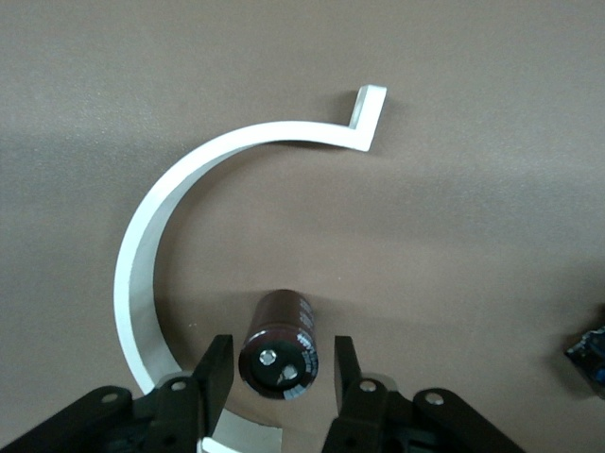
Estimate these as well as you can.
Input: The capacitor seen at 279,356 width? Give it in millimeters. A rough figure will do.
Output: 27 mm
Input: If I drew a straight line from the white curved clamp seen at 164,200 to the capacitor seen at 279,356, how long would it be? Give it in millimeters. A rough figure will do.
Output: 75 mm
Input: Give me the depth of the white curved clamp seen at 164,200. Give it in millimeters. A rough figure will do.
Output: 145 mm
